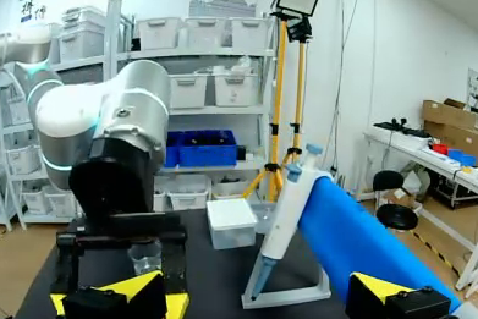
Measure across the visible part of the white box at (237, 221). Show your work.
Physical size: about 10.3 cm
Endpoints: (211, 226), (256, 219)
Size in pixels = sqrt((256 - 211)^2 + (226 - 219)^2) = 46 px
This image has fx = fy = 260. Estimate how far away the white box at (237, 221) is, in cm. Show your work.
Depth = focal length * physical size / size in pixels = 260 * 10.3 / 46 = 58.2 cm
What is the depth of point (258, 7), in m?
1.960
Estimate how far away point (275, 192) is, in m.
2.067
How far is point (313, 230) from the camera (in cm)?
26.6
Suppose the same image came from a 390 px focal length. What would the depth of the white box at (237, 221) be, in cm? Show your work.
Depth = focal length * physical size / size in pixels = 390 * 10.3 / 46 = 87.3 cm
